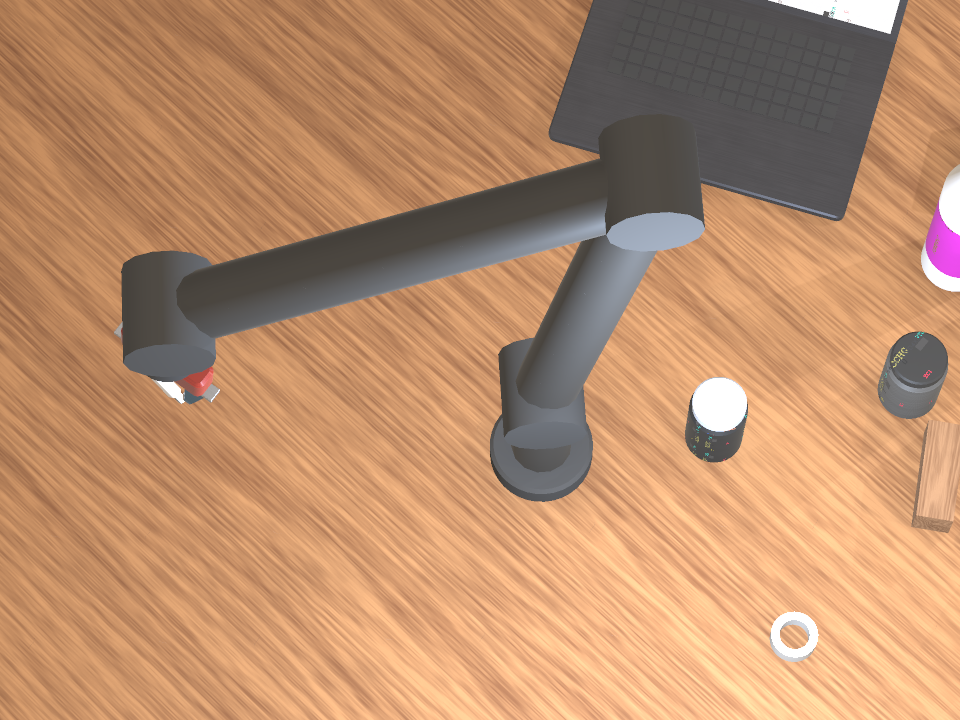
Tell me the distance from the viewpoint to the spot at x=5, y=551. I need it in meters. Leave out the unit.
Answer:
3.18
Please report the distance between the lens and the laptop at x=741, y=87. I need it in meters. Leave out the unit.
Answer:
3.35
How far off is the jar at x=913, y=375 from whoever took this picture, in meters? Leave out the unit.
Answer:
3.12
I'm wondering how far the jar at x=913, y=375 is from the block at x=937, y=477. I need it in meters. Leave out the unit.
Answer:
0.12
